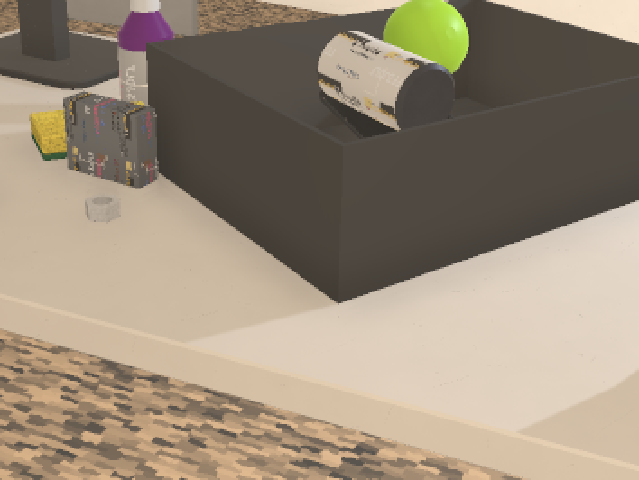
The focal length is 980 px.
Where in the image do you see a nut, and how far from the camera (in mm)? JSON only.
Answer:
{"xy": [101, 208], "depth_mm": 812}

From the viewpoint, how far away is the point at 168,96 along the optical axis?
858mm

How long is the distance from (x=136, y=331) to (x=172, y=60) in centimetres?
27.0

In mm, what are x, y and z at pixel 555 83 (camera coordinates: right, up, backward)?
(245, 162, -1007)

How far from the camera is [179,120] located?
85.1 cm

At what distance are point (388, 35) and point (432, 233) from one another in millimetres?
249

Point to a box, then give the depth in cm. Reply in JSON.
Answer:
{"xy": [111, 139], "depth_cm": 87.3}

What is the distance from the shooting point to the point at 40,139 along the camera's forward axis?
36.56 inches

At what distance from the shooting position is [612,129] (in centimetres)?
81.8

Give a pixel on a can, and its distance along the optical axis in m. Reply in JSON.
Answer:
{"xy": [385, 82], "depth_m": 0.812}

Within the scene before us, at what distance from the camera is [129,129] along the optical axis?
857 millimetres

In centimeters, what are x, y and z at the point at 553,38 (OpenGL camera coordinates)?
(24.1, 20.7, -99.2)

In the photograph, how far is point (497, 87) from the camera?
3.538ft

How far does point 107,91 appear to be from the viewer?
44.26 inches

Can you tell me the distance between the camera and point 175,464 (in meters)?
1.524
